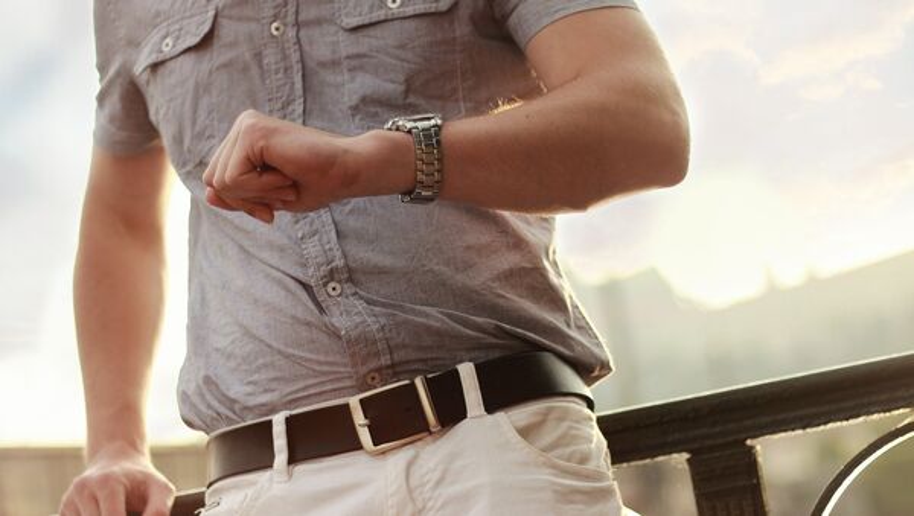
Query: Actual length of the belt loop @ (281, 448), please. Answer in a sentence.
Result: The length of the belt loop @ (281, 448) is about 6 cm.
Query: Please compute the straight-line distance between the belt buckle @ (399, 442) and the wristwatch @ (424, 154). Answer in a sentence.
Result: A straight line from the belt buckle @ (399, 442) to the wristwatch @ (424, 154) would be 25 cm long.
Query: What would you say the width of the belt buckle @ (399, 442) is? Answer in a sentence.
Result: From the image, the width of the belt buckle @ (399, 442) is estimated at 5 cm.
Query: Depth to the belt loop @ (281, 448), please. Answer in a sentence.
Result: The belt loop @ (281, 448) appears at a camera distance of 140 cm.
